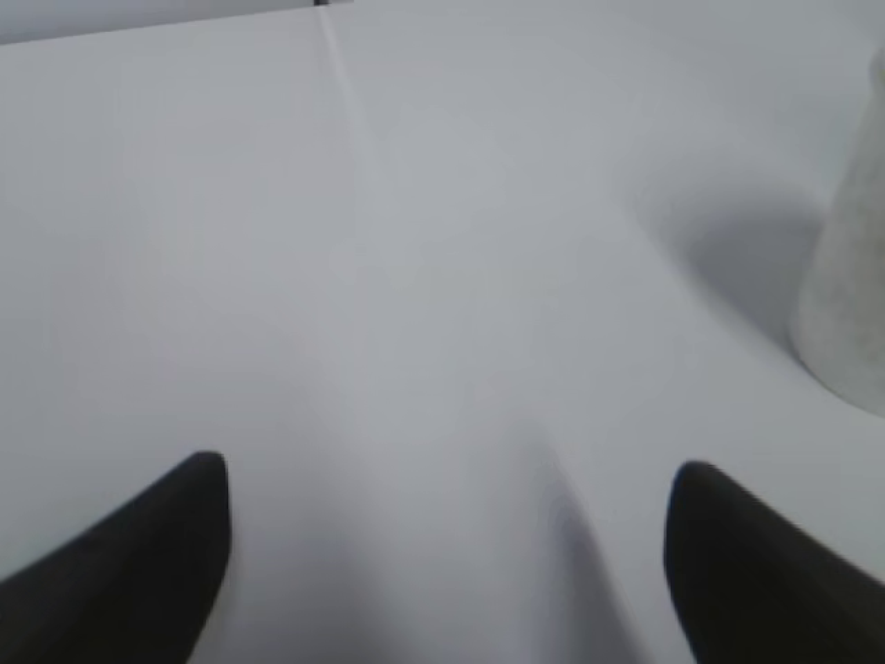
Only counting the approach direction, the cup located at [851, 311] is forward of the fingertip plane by 6 centimeters.
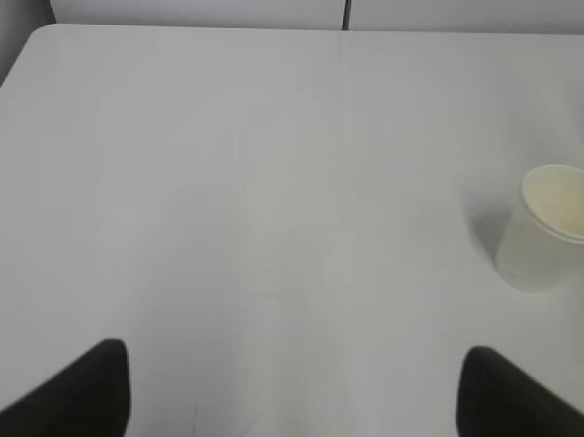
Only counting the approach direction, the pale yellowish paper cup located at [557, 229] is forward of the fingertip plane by 23 centimeters.
